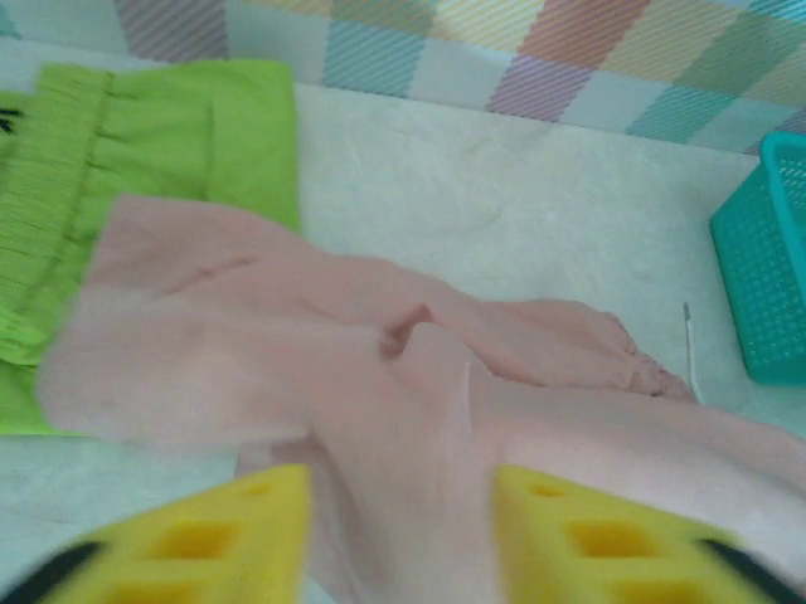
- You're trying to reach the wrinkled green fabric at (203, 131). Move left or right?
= left
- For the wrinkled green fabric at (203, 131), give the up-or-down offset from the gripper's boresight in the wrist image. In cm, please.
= 2.5 up
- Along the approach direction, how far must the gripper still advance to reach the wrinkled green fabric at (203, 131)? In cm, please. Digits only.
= 33.3
